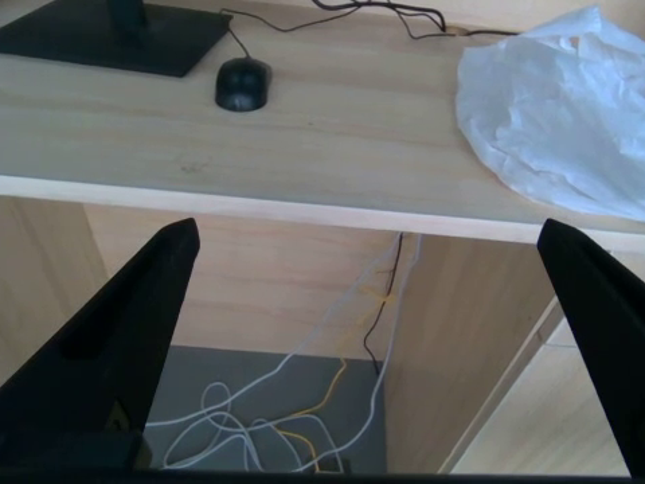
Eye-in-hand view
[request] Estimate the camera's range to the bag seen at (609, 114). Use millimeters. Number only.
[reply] 297
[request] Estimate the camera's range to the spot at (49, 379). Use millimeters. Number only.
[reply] 76
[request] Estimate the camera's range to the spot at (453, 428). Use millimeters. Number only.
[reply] 680
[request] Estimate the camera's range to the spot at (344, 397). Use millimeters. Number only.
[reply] 1217
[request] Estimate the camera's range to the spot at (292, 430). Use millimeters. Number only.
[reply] 1161
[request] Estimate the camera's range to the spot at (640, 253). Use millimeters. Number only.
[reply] 357
